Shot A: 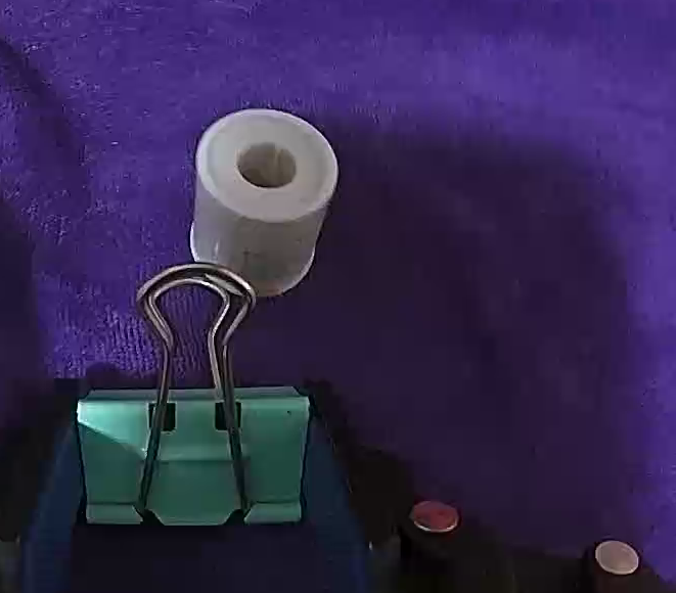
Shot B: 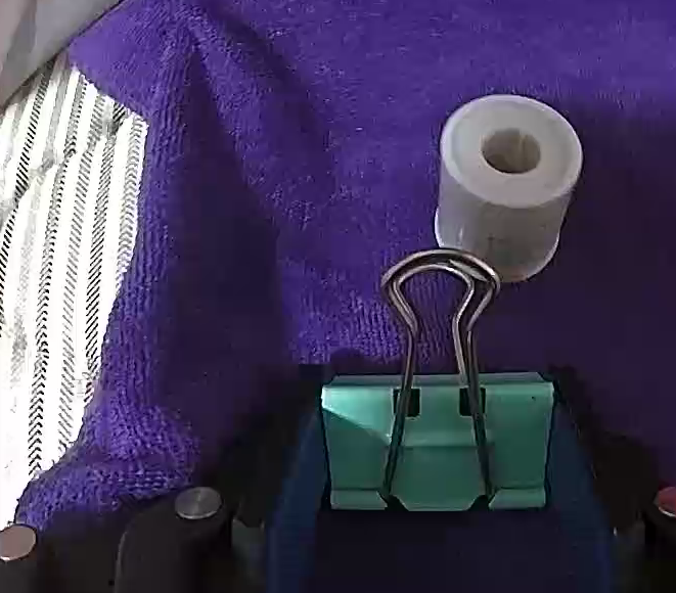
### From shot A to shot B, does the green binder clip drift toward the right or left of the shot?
right

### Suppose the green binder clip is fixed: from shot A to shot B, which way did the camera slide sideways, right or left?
left

